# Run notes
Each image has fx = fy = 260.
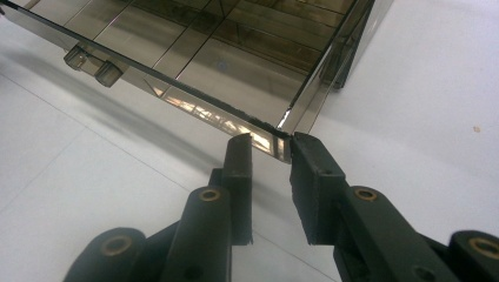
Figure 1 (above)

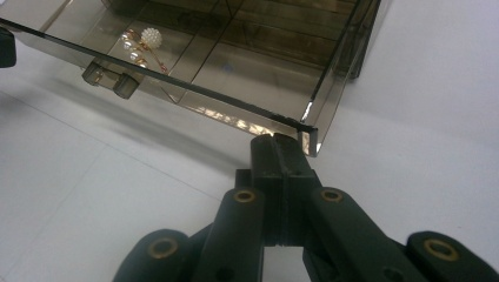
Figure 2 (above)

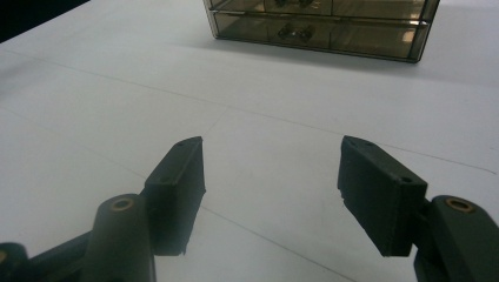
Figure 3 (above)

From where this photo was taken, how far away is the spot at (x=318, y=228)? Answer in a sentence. The camera is 14.4 cm from the spot at (x=318, y=228).
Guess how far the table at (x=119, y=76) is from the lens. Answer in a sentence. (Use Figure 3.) It's roughly 31.2 cm from the lens.
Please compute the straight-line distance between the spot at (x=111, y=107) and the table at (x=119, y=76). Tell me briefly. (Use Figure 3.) 6.2 cm
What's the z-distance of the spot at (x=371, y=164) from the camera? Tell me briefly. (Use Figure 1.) 14.4 cm or so.
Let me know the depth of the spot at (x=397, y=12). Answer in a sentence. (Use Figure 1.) I'd estimate 20.0 cm.
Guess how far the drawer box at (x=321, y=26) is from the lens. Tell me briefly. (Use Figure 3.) Roughly 24.9 cm from the viewpoint.
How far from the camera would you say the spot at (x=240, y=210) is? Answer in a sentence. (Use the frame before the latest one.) It's 6.4 cm away.
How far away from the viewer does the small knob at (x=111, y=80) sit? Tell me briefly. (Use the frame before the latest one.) Roughly 12.7 cm from the viewpoint.
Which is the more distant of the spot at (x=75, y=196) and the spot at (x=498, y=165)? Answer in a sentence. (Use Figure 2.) The spot at (x=75, y=196) is further away.
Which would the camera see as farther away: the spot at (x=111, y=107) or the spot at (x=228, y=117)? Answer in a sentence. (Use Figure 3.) My answer is the spot at (x=111, y=107).
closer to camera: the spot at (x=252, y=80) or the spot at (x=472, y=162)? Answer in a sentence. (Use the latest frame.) The spot at (x=472, y=162) sits closer.
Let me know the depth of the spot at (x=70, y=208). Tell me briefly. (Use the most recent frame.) Somewhere near 18.6 cm.
